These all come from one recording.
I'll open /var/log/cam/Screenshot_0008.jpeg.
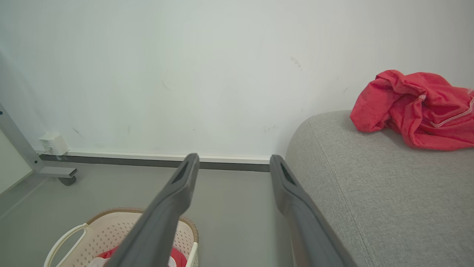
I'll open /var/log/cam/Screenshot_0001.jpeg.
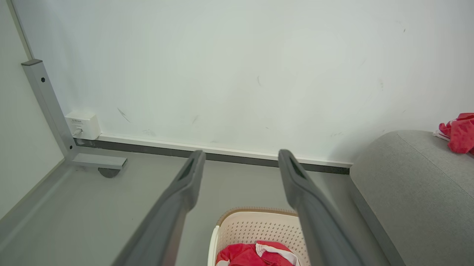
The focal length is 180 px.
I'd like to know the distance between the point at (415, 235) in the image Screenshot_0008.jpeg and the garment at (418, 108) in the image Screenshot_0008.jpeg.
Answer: Around 0.195 m
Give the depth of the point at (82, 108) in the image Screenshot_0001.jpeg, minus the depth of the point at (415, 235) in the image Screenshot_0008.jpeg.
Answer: 0.474 m
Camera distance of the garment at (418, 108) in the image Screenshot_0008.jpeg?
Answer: Around 0.259 m
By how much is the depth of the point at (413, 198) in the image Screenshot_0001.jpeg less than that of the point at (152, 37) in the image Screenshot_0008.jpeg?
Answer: 0.080 m
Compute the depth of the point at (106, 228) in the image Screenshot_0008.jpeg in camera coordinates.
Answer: Around 0.468 m
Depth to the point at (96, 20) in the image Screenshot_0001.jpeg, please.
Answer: Around 0.497 m
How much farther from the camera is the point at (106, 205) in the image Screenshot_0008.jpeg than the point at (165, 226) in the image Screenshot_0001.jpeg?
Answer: 0.603 m
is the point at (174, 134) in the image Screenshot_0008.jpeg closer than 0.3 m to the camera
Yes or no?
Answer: No
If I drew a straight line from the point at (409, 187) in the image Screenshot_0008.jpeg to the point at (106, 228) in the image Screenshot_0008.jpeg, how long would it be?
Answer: Around 0.645 m
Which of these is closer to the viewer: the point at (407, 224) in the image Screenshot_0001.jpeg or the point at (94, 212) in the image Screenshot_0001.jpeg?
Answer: The point at (407, 224) in the image Screenshot_0001.jpeg
